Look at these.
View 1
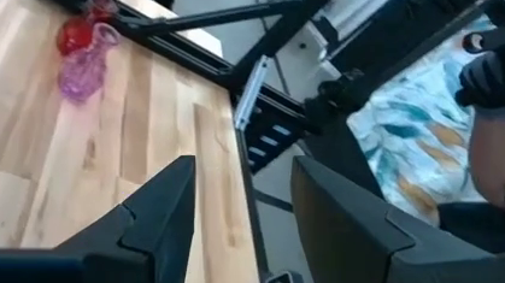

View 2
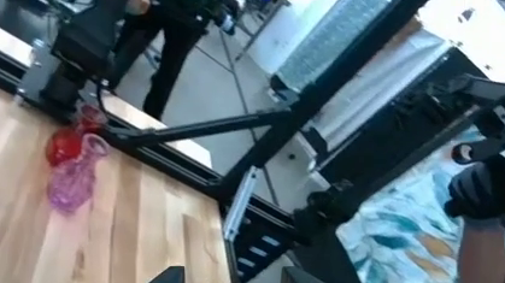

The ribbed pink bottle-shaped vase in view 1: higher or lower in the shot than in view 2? higher
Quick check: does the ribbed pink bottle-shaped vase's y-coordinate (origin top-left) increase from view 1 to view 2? yes
